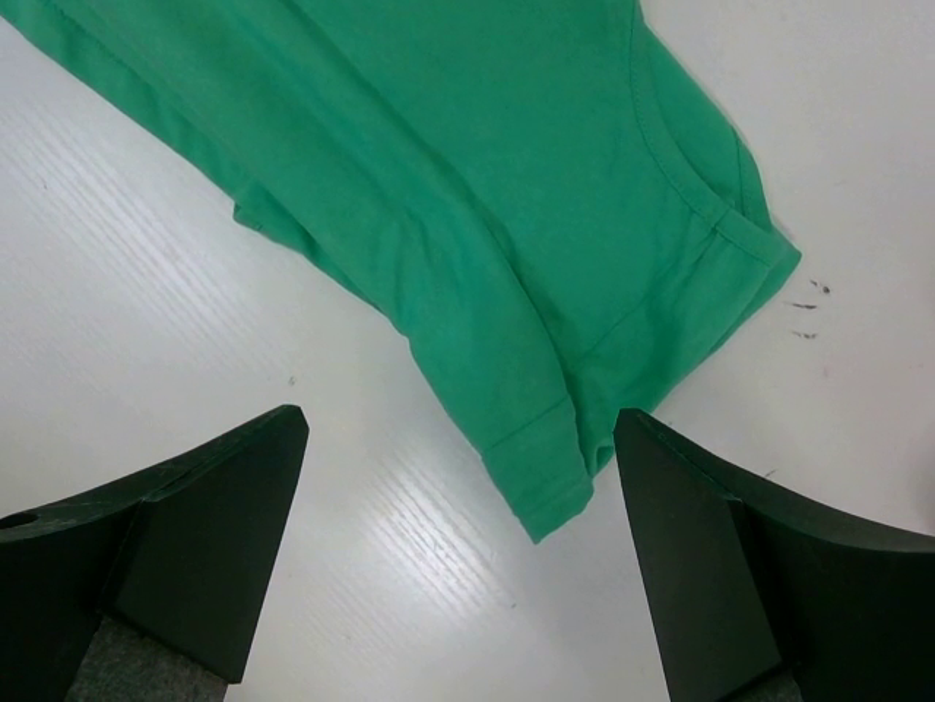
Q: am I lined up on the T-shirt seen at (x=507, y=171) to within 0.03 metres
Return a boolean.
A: true
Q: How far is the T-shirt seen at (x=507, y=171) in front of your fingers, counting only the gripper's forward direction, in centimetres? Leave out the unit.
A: 12.3
